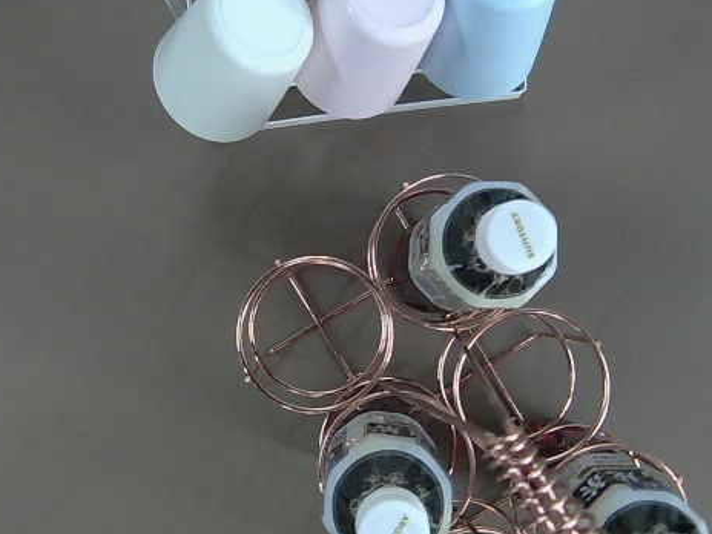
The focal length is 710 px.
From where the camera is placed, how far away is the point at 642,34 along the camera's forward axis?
1.721 feet

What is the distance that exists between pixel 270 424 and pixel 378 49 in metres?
0.269

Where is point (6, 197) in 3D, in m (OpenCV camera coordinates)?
(-0.247, -0.050, 0.504)

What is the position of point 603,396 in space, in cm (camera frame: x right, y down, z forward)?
(17.5, 9.2, 50.4)

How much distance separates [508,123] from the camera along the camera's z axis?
20.42 inches

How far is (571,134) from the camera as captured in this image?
520 mm

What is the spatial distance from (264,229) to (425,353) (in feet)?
0.477

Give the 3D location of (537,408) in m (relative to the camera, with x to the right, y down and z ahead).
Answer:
(0.130, 0.102, 0.510)

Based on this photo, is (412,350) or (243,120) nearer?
(243,120)

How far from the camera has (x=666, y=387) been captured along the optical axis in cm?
51.3

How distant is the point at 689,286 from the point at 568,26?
20.7 cm

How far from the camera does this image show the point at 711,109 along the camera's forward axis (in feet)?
1.718

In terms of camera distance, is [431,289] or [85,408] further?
[85,408]

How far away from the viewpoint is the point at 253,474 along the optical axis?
19.72 inches

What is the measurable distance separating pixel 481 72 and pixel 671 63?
0.645ft

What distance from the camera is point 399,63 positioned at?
15.20 inches

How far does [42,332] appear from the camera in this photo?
501 millimetres

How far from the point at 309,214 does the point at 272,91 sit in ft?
0.449

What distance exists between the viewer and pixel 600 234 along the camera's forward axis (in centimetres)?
51.7

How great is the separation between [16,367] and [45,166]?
14.4cm

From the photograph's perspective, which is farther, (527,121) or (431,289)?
(527,121)
